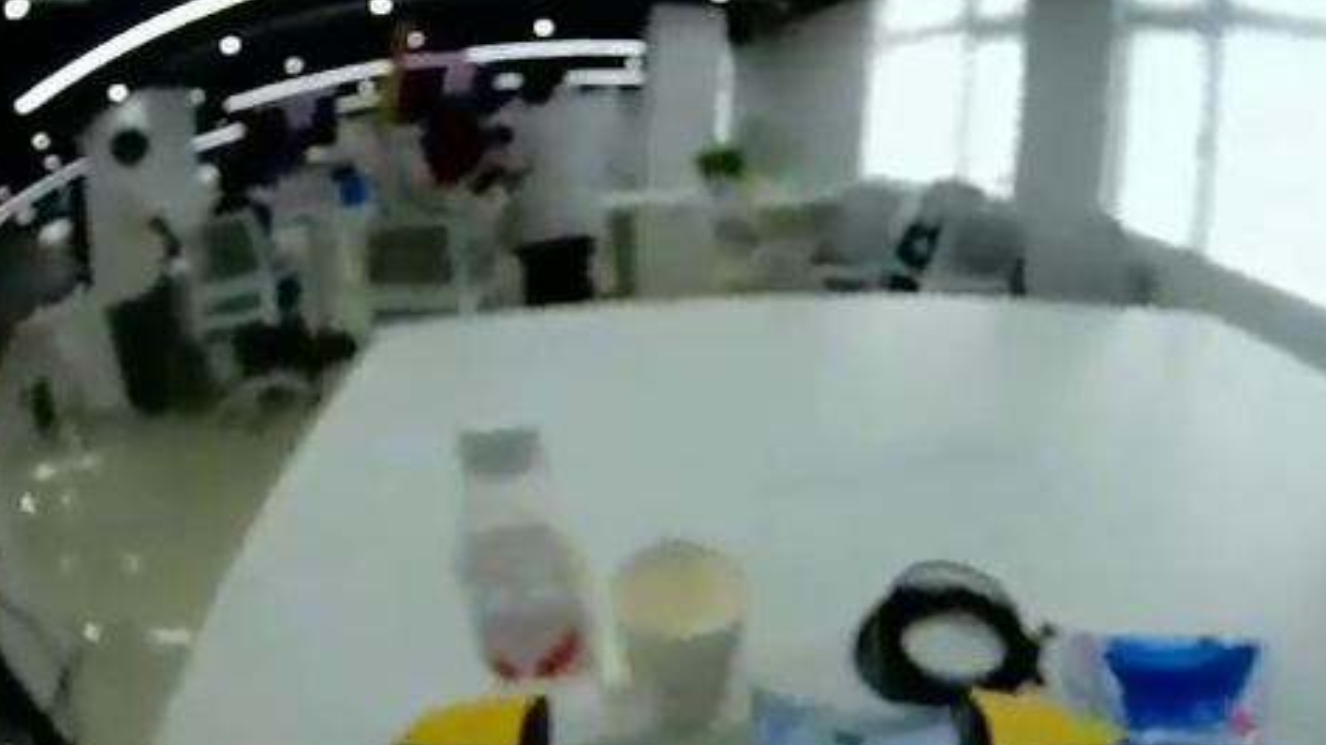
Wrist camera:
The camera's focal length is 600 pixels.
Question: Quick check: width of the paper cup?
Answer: ~0.054 m.

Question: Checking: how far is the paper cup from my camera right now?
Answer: ~0.276 m.

